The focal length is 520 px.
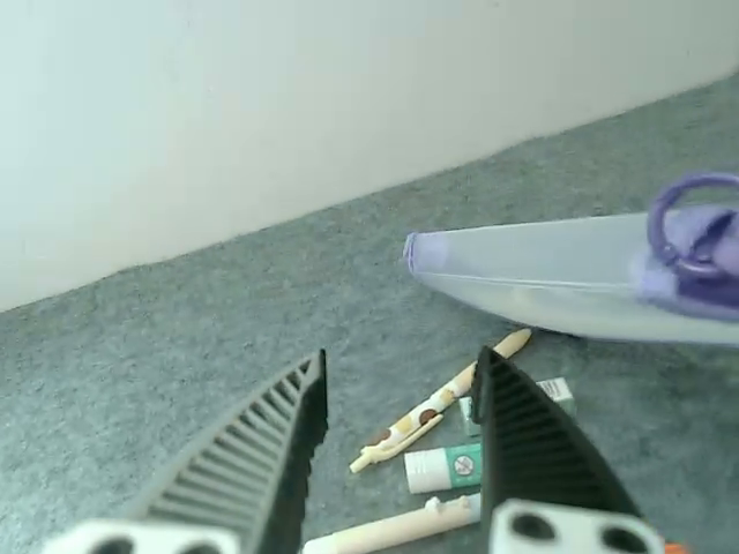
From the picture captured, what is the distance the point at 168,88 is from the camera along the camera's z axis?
41.8cm

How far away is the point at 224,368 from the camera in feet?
1.197

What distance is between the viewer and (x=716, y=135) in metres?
0.497

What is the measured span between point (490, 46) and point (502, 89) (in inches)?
1.75

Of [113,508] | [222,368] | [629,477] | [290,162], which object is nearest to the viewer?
[629,477]

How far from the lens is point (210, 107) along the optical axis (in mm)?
441

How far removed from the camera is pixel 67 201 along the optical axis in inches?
16.99

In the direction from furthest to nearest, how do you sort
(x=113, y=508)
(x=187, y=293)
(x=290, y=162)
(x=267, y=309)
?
(x=290, y=162) > (x=187, y=293) > (x=267, y=309) > (x=113, y=508)

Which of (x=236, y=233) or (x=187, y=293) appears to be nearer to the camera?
(x=187, y=293)

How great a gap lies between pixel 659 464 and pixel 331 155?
36.4 centimetres

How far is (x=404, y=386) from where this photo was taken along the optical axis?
1.069 ft

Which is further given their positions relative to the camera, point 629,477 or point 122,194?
point 122,194

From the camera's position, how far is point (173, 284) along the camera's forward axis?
45.7 cm

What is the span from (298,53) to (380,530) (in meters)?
0.372

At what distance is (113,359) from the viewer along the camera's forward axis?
0.392 meters

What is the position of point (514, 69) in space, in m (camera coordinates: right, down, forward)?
(0.144, -0.204, 0.515)

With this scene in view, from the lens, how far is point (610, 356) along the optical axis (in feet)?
1.041

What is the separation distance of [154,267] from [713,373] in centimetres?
44.0

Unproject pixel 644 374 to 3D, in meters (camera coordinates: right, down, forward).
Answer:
(0.160, 0.056, 0.303)

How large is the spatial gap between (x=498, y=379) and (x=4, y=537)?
1.043 feet

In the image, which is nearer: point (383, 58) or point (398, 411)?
point (398, 411)

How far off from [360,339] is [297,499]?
10.60 inches

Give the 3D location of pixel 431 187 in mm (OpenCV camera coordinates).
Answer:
(63, -89, 515)
